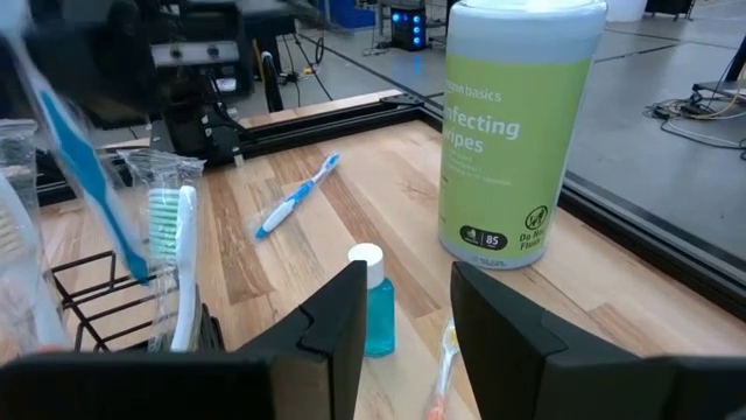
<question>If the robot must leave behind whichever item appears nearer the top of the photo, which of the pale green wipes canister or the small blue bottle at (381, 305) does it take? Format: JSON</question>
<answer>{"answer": "the small blue bottle"}</answer>
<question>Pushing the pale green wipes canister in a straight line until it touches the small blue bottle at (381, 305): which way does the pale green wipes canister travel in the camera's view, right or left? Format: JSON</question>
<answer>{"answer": "left"}</answer>
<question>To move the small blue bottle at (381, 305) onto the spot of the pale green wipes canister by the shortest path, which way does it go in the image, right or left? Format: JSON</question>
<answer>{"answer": "right"}</answer>
